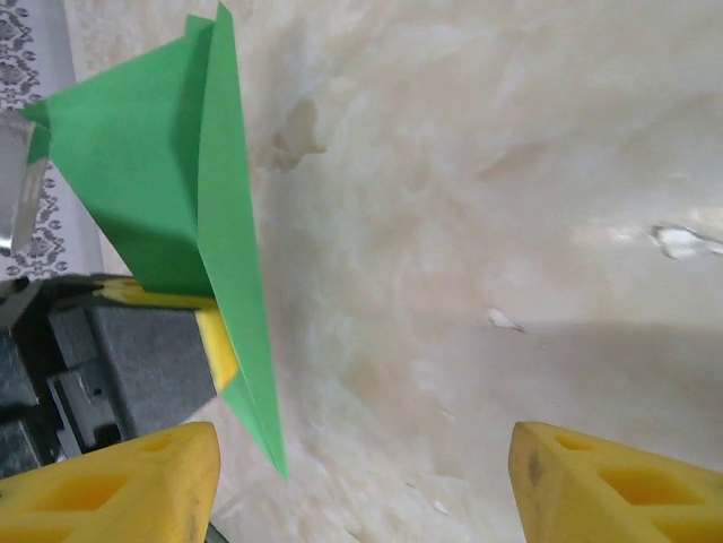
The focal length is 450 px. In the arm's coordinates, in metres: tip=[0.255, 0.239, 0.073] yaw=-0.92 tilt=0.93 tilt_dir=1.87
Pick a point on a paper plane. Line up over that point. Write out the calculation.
Paper plane: at (146, 158)
Going straight down, the gripper lands at: (527, 372)
Offset right in the image ~ -0.116 m
Offset up in the image ~ 0.066 m
Image right, in the arm's axes = (cos(yaw), sin(yaw)) = (cos(-0.92), sin(-0.92)) = (0.606, -0.796)
Image up, in the arm's axes = (-sin(yaw), cos(yaw)) = (0.796, 0.606)
Move = offset right * image right + offset up * image up = -0.116 * (0.606, -0.796) + 0.066 * (0.796, 0.606) = (-0.018, 0.132) m
New position = tip + move = (0.255, 0.239) + (-0.018, 0.132) = (0.237, 0.371) m
Distance to move = sqrt((-0.018)**2 + 0.132**2) = 0.133 m
Lined up before moving (within 0.02 m)? 0.133 >= 0.02, so no
